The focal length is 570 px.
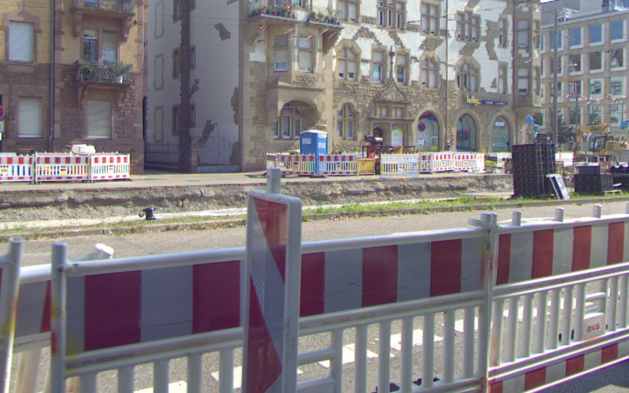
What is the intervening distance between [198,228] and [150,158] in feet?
89.2

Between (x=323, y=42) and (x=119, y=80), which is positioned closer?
(x=119, y=80)

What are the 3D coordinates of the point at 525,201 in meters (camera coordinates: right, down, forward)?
(4.72, 0.06, 13.85)

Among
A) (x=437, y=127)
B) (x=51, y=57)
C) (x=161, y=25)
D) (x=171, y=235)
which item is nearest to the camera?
(x=171, y=235)

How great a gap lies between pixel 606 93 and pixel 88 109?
257 feet

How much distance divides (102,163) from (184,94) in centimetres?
1280

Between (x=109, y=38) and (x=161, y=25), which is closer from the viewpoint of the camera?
(x=109, y=38)

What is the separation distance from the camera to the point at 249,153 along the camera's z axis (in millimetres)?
32233

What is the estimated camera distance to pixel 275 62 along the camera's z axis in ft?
108

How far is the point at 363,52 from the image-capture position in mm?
37618

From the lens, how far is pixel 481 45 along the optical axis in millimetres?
45244

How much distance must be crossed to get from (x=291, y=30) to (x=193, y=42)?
24.4 feet

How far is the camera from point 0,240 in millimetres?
6911

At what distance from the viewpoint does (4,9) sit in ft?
77.3

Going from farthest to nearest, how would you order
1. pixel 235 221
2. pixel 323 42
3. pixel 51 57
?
pixel 323 42 → pixel 51 57 → pixel 235 221

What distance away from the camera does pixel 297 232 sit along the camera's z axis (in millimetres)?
8640

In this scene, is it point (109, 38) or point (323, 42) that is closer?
point (109, 38)

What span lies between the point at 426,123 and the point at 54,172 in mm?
28959

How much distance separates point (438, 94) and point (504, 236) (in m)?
40.7

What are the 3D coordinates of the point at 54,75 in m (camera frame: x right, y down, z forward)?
(-12.20, -5.44, 24.99)

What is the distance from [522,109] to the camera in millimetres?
48120

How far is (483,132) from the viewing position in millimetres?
45965

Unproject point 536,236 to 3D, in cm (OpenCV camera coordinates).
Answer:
(122, 21, 341)
